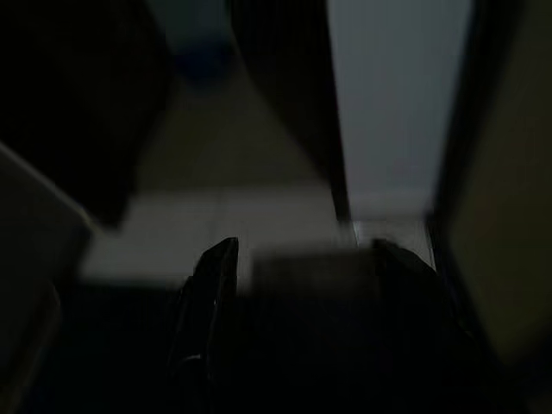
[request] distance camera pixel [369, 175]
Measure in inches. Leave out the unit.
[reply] 31.3
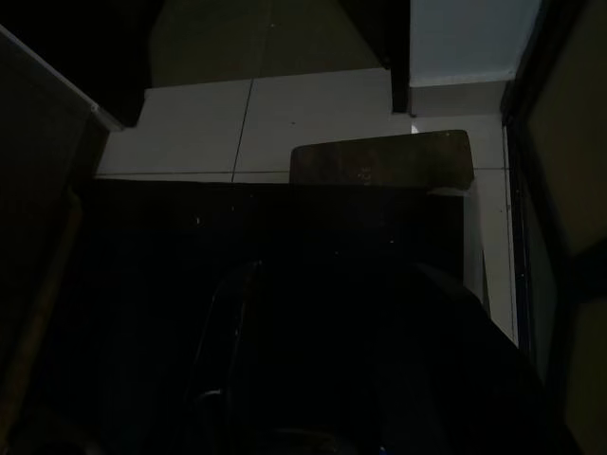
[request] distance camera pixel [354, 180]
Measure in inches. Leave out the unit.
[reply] 33.8
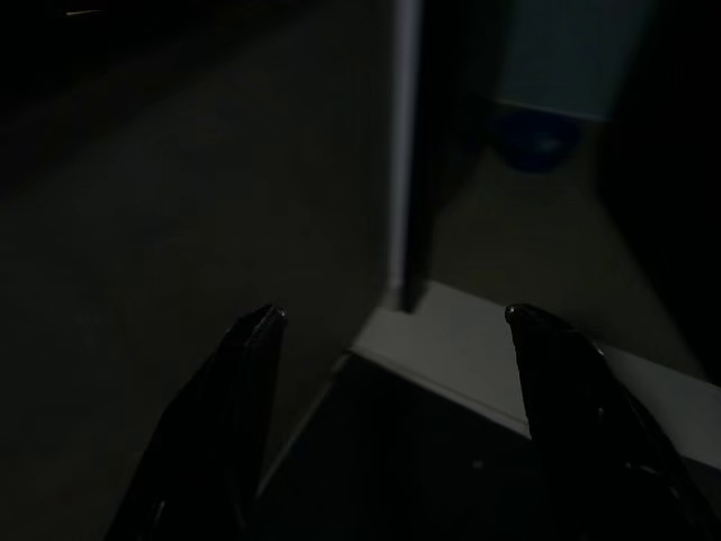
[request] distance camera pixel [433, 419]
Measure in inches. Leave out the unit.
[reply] 38.1
